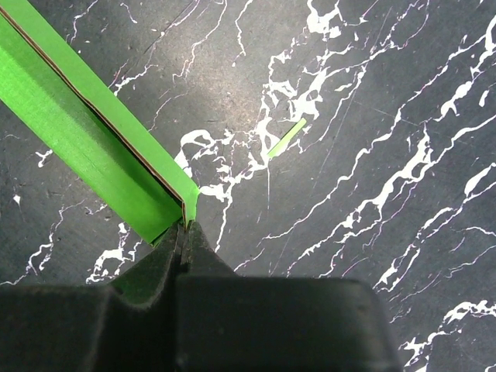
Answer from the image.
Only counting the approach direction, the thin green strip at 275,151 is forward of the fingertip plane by 8.7 centimeters.
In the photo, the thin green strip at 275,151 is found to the right of the gripper.
